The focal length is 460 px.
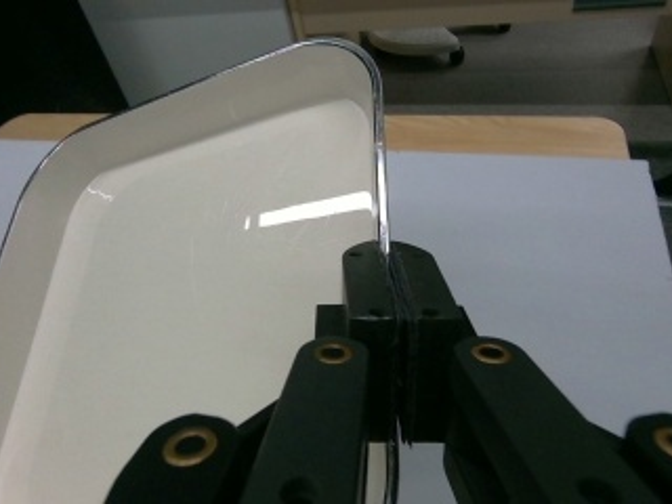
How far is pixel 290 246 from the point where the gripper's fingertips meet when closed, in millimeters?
67

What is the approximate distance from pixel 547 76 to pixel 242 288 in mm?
1755

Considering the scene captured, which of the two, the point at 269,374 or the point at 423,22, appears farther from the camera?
the point at 423,22

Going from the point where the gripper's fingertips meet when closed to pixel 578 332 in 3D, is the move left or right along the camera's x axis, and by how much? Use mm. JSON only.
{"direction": "right", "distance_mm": 129}

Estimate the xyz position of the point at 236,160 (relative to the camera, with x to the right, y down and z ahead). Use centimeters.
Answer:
(-4.5, -4.1, 20.5)

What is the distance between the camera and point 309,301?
0.16 metres

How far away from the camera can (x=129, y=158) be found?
23.5 cm

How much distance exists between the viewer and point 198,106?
0.21 m

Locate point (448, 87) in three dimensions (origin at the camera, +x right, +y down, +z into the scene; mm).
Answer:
(415, -609, 1671)

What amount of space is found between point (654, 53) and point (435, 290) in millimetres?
2001

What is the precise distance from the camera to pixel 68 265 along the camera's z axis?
226 mm

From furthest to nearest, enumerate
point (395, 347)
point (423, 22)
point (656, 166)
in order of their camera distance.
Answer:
point (423, 22) → point (656, 166) → point (395, 347)

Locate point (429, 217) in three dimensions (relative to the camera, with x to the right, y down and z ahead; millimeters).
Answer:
(71, -26, 347)

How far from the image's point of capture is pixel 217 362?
0.549ft

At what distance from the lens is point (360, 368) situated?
0.07 m

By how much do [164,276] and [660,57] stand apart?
1891 mm

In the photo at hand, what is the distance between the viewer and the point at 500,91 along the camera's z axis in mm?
1586

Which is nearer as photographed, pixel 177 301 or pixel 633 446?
pixel 633 446

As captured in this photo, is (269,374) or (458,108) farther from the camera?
(458,108)

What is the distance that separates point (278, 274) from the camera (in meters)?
0.17

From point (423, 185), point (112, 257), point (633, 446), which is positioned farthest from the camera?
point (423, 185)

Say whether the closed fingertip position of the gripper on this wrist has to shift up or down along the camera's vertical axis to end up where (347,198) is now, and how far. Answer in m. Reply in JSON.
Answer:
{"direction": "up", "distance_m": 0.026}

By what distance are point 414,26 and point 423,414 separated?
4.765 ft

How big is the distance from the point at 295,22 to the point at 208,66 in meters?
0.37

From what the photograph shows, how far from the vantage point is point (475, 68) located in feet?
5.68

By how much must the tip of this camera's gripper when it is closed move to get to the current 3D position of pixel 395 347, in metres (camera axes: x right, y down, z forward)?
(0.000, 0.010, -0.034)

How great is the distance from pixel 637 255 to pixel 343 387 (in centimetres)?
29.8
